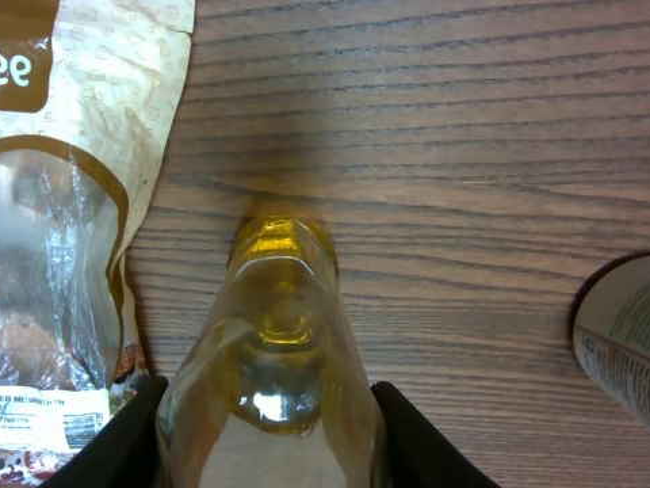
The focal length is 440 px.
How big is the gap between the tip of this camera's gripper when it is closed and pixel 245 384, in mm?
31

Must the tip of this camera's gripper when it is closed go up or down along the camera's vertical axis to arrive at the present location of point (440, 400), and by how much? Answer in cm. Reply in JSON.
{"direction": "down", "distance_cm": 4.0}

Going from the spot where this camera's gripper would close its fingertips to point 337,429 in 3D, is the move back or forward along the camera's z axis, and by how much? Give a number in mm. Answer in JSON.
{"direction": "back", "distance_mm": 29}

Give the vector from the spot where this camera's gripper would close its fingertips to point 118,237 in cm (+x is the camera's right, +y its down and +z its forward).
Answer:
(-7.1, -3.7, 6.8)

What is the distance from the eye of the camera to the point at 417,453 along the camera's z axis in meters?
0.07

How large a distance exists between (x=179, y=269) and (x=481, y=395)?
0.500 ft

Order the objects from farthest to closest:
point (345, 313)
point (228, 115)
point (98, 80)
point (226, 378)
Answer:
point (345, 313)
point (228, 115)
point (98, 80)
point (226, 378)

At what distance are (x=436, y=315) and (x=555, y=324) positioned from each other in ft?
0.18

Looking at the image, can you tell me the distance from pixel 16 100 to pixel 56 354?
0.09 meters

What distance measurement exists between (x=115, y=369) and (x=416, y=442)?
13.9 cm

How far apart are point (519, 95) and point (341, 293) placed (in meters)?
0.11

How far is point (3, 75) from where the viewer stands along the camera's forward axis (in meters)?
0.14

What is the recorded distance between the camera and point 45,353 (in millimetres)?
158

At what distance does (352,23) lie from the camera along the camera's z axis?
16.8cm

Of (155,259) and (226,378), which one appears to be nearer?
(226,378)

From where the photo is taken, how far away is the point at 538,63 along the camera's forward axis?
6.96 inches

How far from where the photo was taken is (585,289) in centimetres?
20.3

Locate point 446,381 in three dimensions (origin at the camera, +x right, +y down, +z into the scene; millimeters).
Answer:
(56, 64, 211)

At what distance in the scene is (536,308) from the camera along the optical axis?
20.4 centimetres

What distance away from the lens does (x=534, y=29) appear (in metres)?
0.17

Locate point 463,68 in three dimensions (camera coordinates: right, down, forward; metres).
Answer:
(0.054, -0.068, 0.175)

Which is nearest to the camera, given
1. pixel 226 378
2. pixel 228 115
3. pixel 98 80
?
pixel 226 378

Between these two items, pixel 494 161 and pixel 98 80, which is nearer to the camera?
pixel 98 80

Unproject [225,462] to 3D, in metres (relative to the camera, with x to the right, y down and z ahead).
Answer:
(-0.014, 0.031, 0.062)

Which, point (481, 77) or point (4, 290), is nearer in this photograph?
point (4, 290)

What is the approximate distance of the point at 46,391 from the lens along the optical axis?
0.16 meters

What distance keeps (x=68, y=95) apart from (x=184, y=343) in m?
0.11
